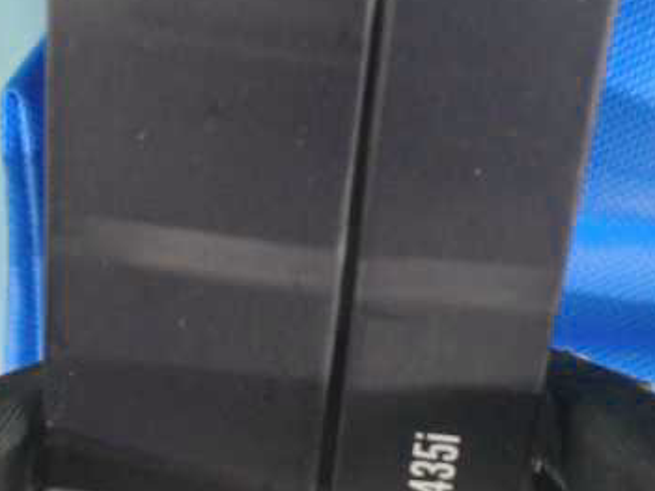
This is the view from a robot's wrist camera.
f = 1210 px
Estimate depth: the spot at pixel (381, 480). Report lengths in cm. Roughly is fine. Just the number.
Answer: 13
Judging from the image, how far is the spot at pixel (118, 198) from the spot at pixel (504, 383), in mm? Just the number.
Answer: 42
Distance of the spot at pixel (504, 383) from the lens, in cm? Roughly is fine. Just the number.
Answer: 12
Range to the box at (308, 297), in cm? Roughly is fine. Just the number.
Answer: 12
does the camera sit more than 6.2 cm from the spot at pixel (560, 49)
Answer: yes
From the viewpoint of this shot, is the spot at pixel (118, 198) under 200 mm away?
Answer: yes
